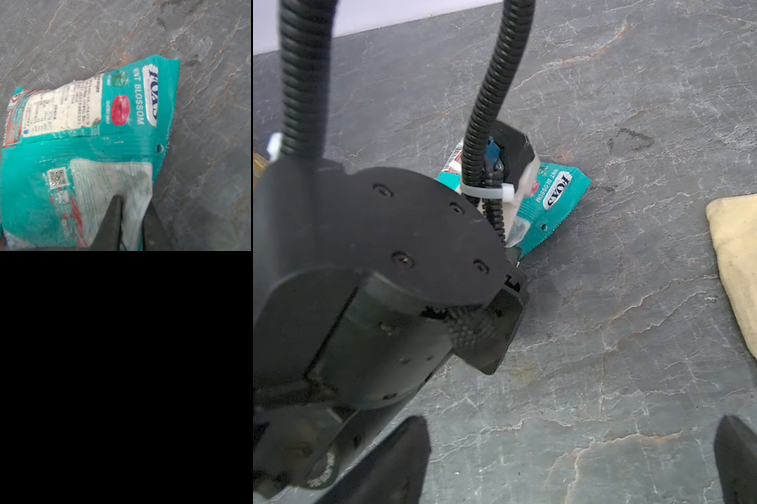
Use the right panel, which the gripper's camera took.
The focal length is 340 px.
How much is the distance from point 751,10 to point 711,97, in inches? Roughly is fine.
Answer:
about 6 inches
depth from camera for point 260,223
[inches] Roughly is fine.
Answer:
about 4 inches
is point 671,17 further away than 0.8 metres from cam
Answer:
no
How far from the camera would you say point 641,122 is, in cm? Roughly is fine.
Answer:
about 35 centimetres
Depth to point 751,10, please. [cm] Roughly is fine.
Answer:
about 36 centimetres
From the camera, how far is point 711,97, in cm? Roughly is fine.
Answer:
about 33 centimetres
